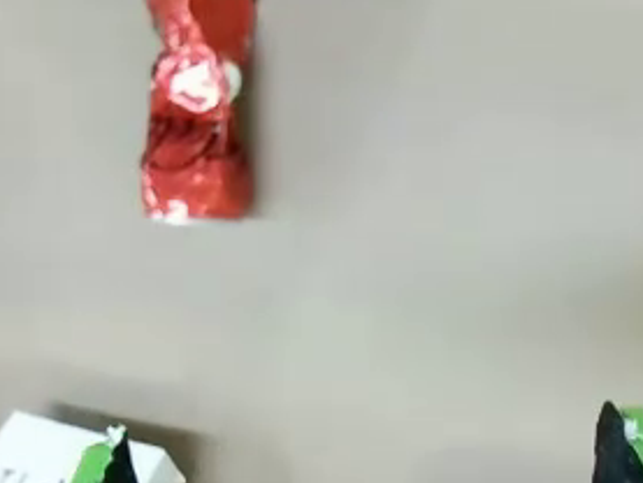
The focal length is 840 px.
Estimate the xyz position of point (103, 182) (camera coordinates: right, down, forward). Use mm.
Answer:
(-129, -35, 489)

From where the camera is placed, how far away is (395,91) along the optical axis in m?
0.398

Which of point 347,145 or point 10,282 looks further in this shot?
point 10,282

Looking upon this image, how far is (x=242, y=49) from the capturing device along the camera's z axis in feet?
1.373

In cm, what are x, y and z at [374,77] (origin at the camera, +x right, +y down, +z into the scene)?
(2.6, -7.9, 40.3)

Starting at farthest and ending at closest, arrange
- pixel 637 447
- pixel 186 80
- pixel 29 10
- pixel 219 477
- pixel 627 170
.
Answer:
pixel 29 10 → pixel 219 477 → pixel 186 80 → pixel 627 170 → pixel 637 447

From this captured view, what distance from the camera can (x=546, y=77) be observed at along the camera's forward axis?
363 mm

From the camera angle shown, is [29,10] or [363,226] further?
[29,10]

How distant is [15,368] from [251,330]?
7.71 inches

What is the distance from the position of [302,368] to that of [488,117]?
15.8cm

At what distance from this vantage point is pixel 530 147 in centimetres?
36.9

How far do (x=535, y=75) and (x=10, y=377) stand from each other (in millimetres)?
390

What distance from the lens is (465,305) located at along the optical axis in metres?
0.388

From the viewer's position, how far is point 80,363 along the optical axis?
20.03 inches

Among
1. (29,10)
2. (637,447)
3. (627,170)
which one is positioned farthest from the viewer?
(29,10)

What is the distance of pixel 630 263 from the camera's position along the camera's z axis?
351mm

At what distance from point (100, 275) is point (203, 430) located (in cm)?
11.1

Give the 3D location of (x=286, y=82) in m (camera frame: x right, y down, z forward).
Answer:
(-0.018, -0.081, 0.425)

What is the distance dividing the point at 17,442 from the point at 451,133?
308 mm

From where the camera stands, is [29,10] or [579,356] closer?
[579,356]

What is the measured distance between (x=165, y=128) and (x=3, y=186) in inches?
7.22

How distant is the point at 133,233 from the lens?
1.576 ft

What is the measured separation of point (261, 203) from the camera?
43.7 centimetres
